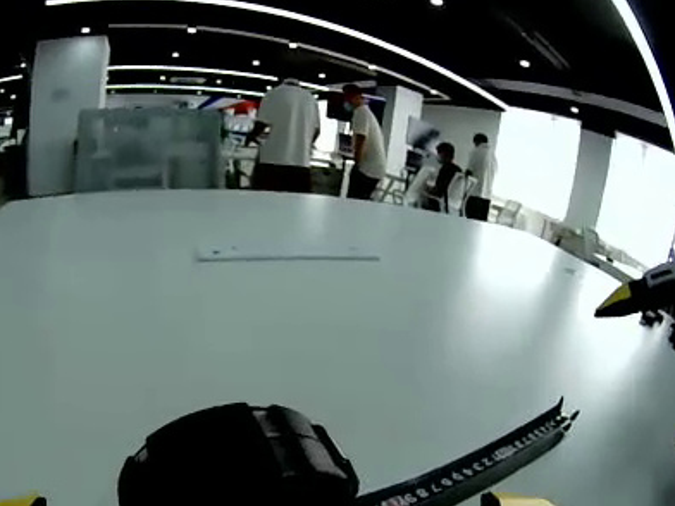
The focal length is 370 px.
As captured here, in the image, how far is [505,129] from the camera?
6120 mm

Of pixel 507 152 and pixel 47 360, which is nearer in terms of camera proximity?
pixel 47 360

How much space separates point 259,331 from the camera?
309 millimetres

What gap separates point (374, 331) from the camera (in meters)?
0.352

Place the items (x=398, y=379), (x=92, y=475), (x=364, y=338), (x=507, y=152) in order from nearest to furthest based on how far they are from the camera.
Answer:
(x=92, y=475) → (x=398, y=379) → (x=364, y=338) → (x=507, y=152)

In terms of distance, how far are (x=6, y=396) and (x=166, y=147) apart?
3.297 ft

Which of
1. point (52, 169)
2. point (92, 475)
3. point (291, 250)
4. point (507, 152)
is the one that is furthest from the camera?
point (507, 152)

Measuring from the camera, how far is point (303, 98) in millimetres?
3178

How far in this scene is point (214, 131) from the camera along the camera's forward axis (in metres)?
1.094

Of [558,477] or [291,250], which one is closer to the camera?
[558,477]

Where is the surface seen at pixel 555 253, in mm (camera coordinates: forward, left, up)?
(1326, -906, 41)

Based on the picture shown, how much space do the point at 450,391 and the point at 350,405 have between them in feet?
0.312

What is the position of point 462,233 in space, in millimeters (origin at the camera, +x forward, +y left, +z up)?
(1120, -398, 74)

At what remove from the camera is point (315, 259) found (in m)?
0.553

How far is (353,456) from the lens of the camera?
0.190 m

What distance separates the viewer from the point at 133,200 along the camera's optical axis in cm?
78.2

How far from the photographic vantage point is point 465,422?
24.1cm

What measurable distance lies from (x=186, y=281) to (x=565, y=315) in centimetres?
61.4

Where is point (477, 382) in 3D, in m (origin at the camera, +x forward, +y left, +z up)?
(0.298, -0.130, -0.110)

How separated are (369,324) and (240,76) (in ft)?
22.655

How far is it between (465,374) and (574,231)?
230.22 inches

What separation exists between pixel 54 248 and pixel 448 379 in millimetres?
542
